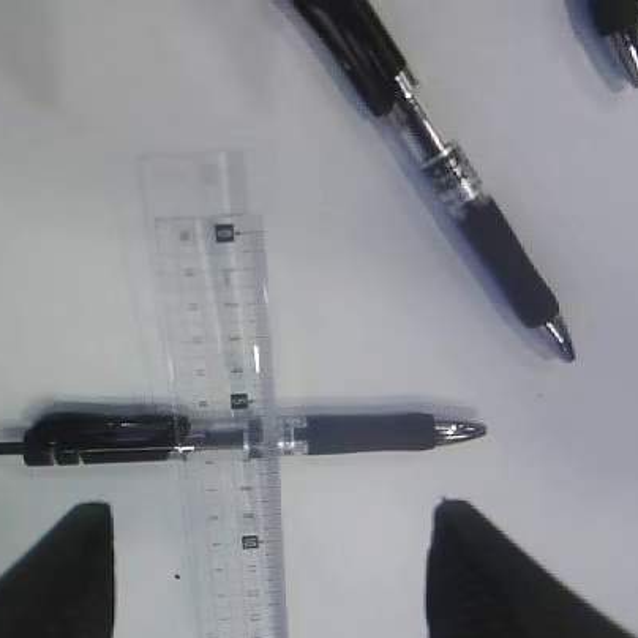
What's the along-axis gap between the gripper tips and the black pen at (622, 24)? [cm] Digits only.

11.4

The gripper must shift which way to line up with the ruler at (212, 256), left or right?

left

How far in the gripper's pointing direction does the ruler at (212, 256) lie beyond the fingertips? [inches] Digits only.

4.6

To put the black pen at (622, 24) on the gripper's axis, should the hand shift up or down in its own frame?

up

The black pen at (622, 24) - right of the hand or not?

yes

